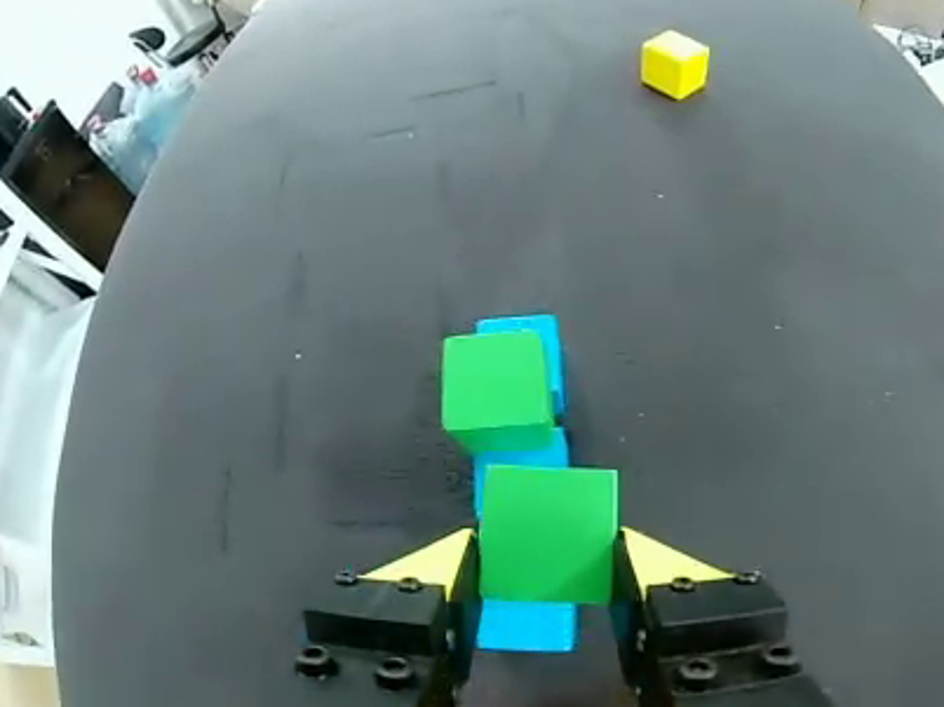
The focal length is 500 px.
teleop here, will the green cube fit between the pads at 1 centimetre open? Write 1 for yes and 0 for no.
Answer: 0
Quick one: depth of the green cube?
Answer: about 10.7 centimetres
